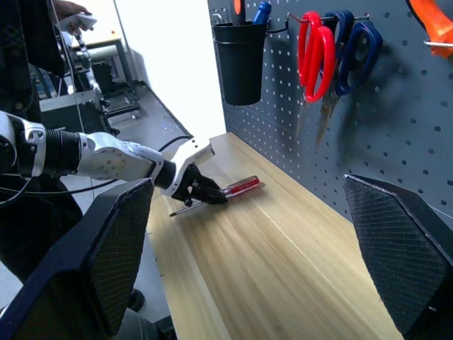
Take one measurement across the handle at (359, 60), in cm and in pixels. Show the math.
Real size ≈ 3.6 cm
Edge pixels: (342, 53), (373, 66)
Size in the image = √((373 - 342)² + (66 - 53)²) = 34 px
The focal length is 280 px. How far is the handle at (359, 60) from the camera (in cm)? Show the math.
Distance = focal length · real size / size in the image = 280 · 3.6 / 34 = 29.6 cm
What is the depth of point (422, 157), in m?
0.278
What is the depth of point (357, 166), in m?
0.367
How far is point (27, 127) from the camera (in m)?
0.331
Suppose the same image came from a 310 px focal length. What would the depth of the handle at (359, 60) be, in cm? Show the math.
Distance = focal length · real size / size in the image = 310 · 3.6 / 34 = 32.8 cm
